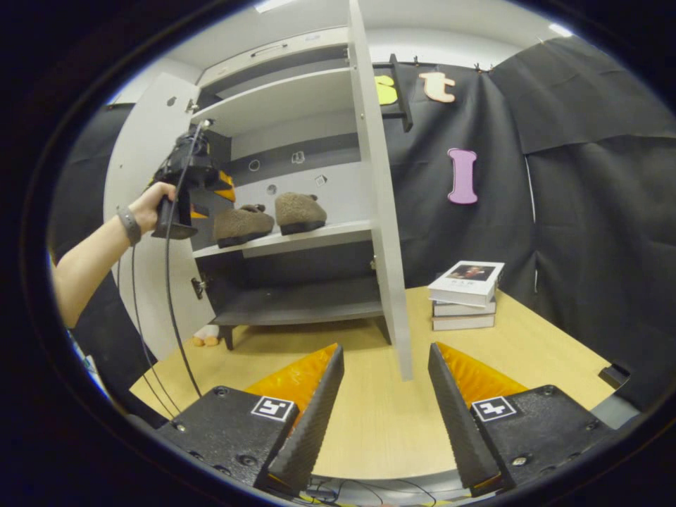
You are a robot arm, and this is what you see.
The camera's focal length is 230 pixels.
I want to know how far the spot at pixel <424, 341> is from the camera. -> 19.6 inches.
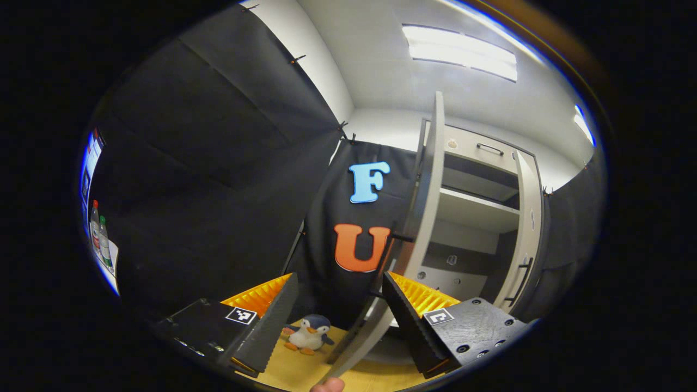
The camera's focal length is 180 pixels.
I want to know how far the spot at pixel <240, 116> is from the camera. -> 20.3 inches.
